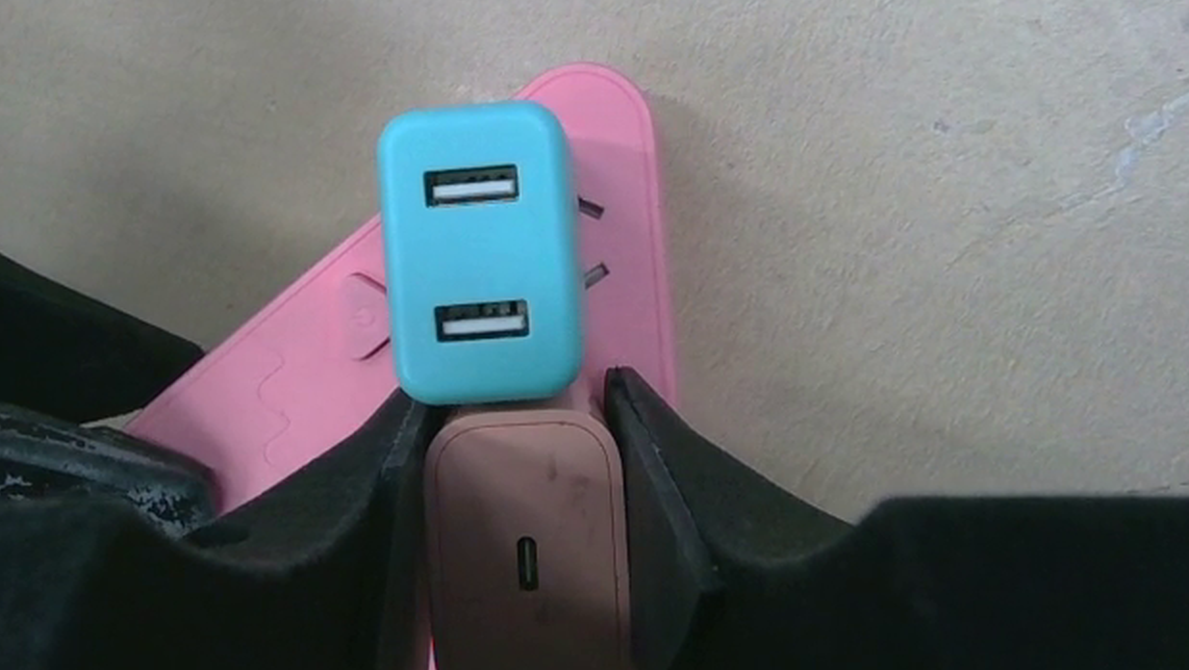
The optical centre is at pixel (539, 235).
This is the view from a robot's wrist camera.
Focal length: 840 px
Along the camera axes (x right, y down, z forward), how far is the dusty-pink plug from the camera in each direction? Give signed values in mm. [-2, 40, 113]
position of the teal charger wrt camera, x right, y down, z forward, units mm? [-8, 2, 109]
